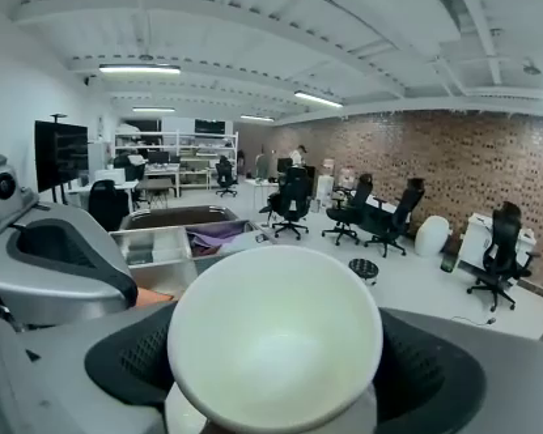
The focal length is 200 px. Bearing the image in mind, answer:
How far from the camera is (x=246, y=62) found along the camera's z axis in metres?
2.832

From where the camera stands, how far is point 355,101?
3.973 metres

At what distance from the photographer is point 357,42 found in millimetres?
1897

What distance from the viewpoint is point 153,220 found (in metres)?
0.789

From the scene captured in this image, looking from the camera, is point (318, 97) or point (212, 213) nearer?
point (212, 213)

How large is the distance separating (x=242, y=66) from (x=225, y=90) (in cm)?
157.1

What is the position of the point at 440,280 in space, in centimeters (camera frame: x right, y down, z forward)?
(226.0, 87.6, 210.4)

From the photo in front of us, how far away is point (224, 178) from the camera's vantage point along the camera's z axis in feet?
17.797

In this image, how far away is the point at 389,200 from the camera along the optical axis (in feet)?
12.106

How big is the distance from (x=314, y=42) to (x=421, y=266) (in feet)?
11.259

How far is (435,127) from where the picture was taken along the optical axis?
2671 mm

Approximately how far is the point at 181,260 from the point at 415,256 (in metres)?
3.440

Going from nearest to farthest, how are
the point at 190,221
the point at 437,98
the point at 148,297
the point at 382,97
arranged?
the point at 148,297
the point at 190,221
the point at 437,98
the point at 382,97

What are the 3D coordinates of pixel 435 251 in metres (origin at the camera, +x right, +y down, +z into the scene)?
(2.705, 0.598, 2.687)

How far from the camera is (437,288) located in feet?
6.453

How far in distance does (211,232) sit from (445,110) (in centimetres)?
410.9

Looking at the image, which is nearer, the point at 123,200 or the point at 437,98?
the point at 123,200
